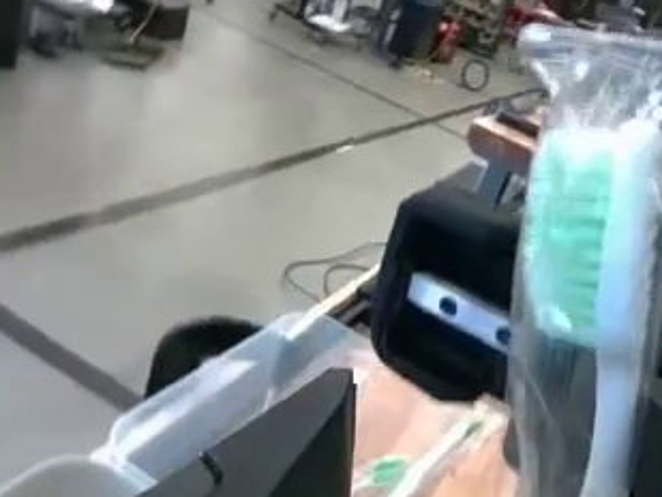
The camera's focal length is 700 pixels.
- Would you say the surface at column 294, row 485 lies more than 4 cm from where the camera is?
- yep
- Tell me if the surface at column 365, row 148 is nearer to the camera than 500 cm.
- yep
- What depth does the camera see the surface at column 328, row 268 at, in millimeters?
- 2616 mm or so.
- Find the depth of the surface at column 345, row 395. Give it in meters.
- It's roughly 0.097 m from the lens.
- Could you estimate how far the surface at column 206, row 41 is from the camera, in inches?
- Roughly 200.5 in.
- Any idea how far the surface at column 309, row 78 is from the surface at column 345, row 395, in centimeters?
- Somewhere around 522.7 cm.
